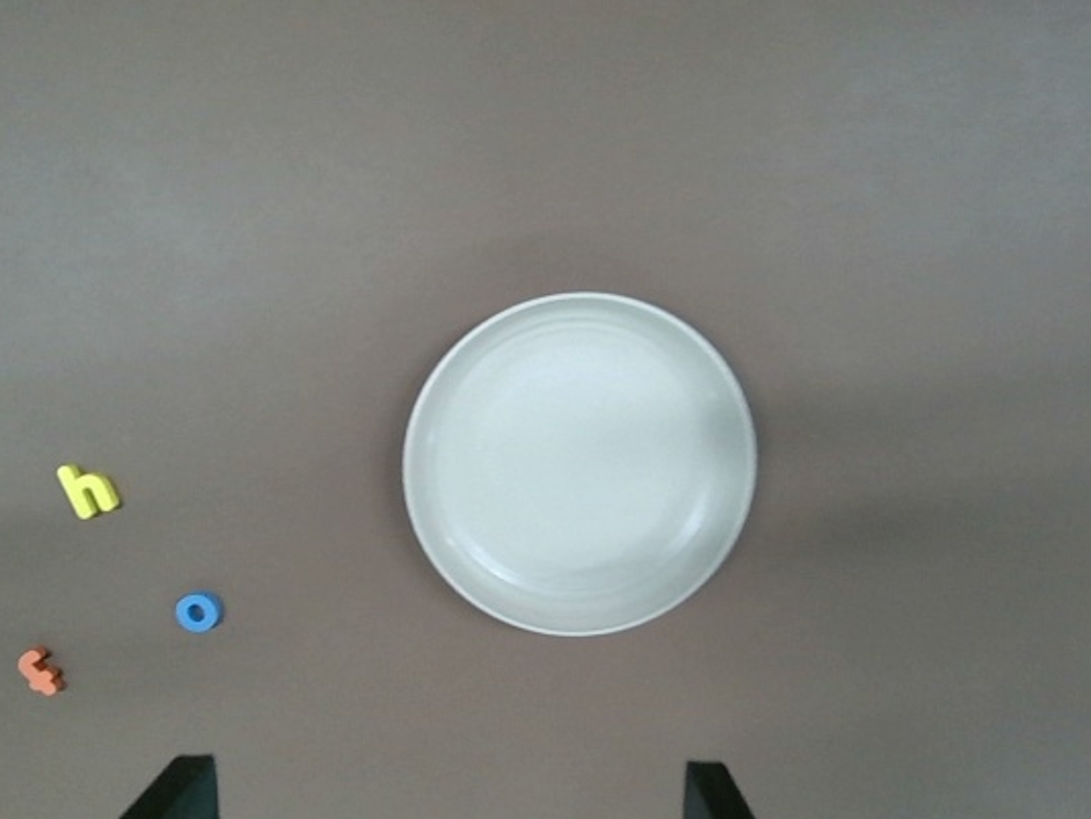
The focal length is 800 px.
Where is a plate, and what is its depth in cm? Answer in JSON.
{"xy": [579, 444], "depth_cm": 46.3}
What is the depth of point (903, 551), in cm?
48.5
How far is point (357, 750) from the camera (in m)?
0.517
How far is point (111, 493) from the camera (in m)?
0.474
